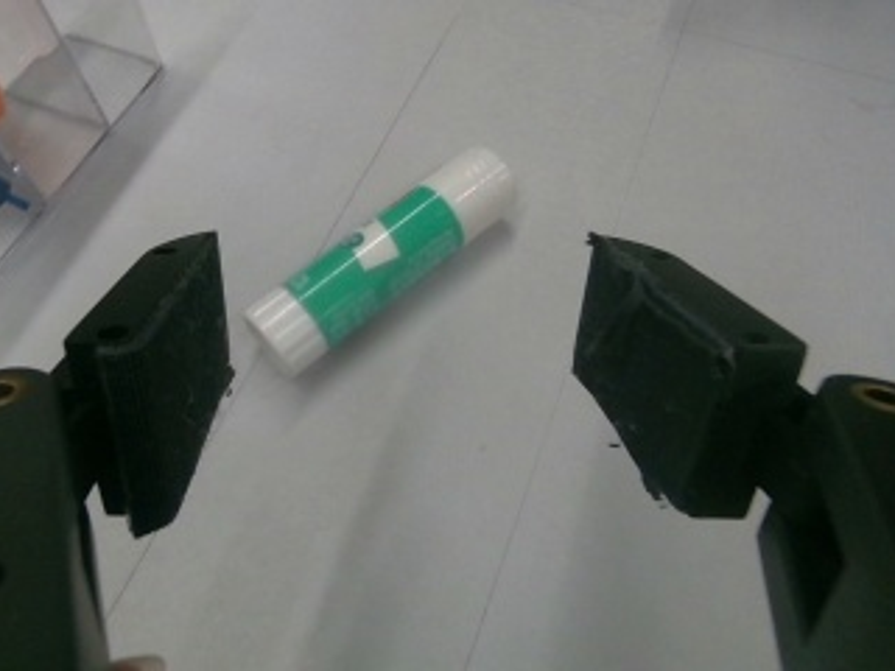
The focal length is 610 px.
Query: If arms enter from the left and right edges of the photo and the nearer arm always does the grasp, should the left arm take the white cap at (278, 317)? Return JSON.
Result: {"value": "yes"}
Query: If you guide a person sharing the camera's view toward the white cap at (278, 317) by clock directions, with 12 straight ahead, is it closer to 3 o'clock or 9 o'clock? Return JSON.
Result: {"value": "9 o'clock"}
